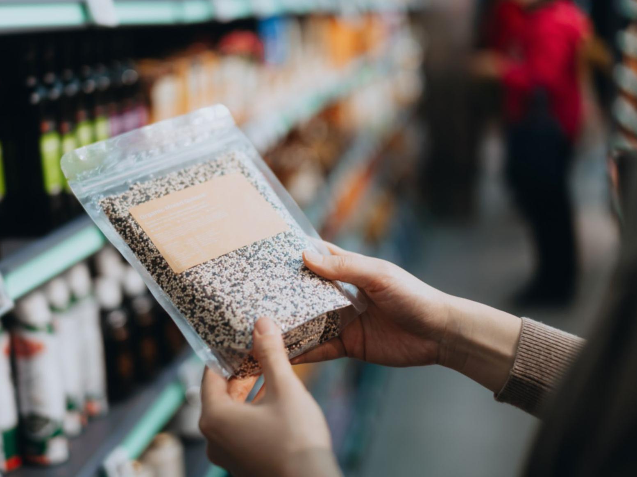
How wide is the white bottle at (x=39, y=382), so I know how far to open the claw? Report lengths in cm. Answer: Somewhere near 6.5 cm.
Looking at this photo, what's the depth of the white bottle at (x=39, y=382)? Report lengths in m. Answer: 1.390 m.
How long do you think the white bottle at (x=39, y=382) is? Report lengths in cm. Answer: Looks like 24.6 cm.
